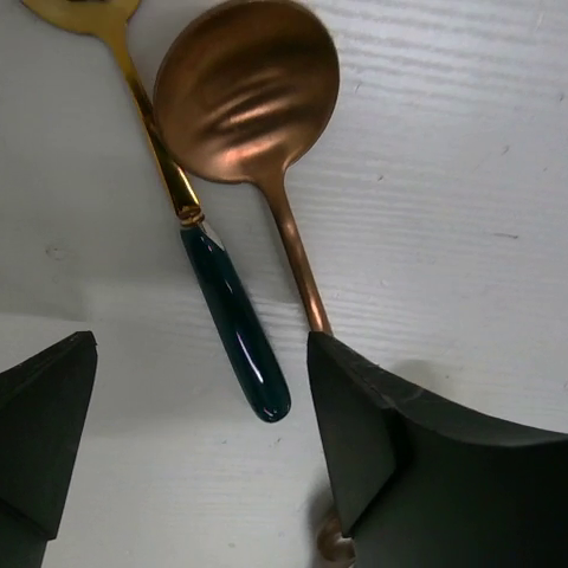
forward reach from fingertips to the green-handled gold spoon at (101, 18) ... 4 cm
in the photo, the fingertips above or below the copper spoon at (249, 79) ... below
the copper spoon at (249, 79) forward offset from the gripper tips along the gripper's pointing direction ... 2 cm
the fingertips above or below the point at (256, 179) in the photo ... below
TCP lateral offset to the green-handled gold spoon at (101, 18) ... 2 cm to the left
